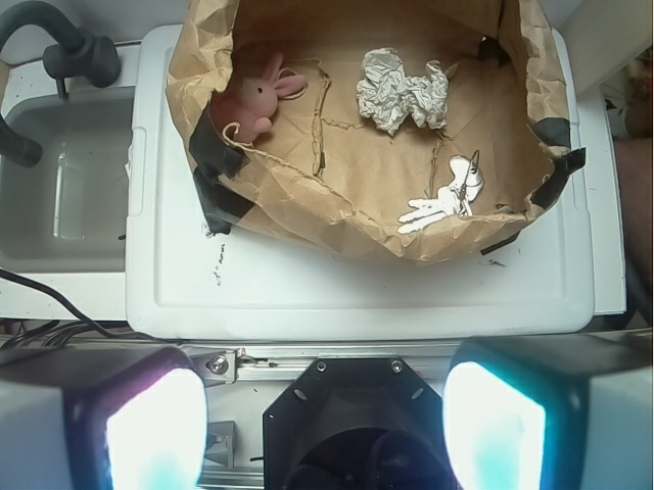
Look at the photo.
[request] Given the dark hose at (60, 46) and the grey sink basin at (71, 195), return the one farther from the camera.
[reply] The grey sink basin.
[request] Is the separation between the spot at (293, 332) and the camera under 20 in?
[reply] Yes.
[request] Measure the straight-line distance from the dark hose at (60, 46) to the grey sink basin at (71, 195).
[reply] 5.4 in.
